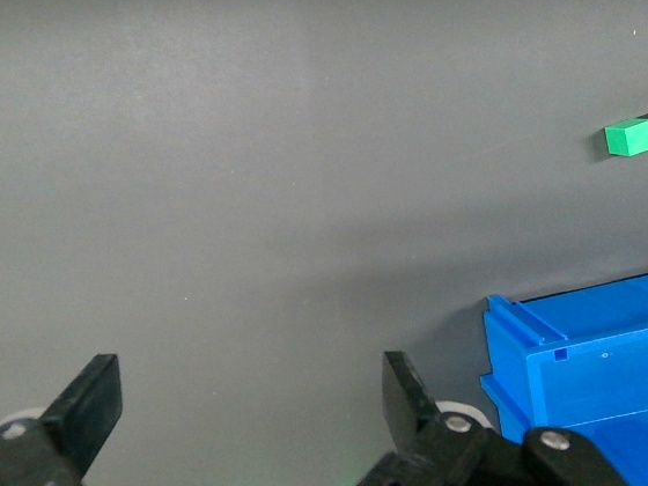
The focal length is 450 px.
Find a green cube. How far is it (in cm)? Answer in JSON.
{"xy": [626, 135], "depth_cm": 53.2}
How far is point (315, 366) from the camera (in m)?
0.624
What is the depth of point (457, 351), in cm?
62.1
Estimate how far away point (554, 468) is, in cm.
8.8
